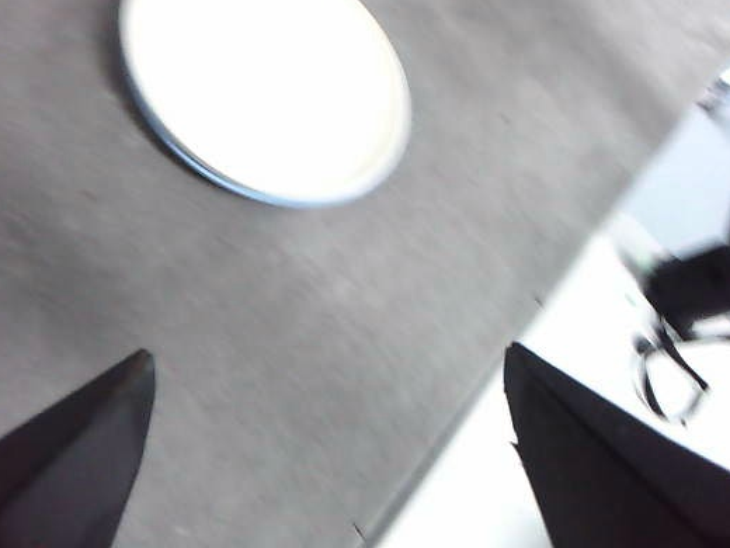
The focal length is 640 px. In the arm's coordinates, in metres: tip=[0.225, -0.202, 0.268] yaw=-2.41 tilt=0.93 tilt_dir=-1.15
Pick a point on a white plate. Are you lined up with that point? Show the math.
White plate: pixel (267, 63)
Where the gripper would land, going straight down: (152, 491)
Gap right in the picture ≈ 0.042 m
Gap up in the picture ≈ 0.281 m
Picture right, in the arm's axes = (cos(yaw), sin(yaw)) = (cos(-2.41), sin(-2.41)) = (-0.744, -0.668)
Picture up, in the arm's axes = (-sin(yaw), cos(yaw)) = (0.668, -0.744)
Move = gap right × picture right + gap up × picture up = 0.042 × (-0.744, -0.668) + 0.281 × (0.668, -0.744) = (0.156, -0.237) m
Target = tip + move = (0.225, -0.202) + (0.156, -0.237) = (0.381, -0.439) m
Length of the move = √(0.156² + (-0.237)²) = 0.284 m
Lined up (within 0.02 m)? 0.284 ≥ 0.02, so no
